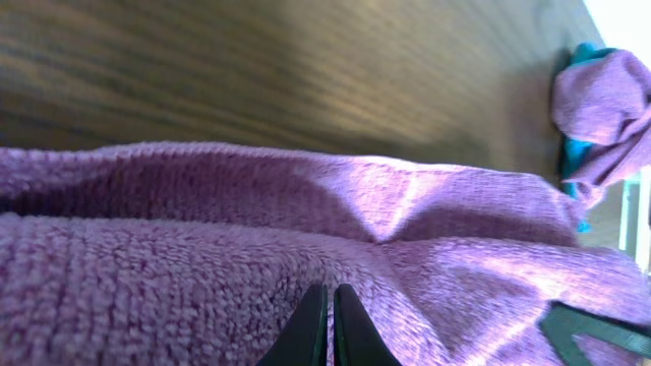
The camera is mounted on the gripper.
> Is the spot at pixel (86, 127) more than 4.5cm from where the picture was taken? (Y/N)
Y
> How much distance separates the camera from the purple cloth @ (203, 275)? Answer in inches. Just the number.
4
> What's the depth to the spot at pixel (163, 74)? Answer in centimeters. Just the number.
10
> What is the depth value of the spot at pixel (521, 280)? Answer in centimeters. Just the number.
15
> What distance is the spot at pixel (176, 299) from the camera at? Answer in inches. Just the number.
3
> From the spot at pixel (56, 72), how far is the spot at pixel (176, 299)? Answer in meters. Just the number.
0.07
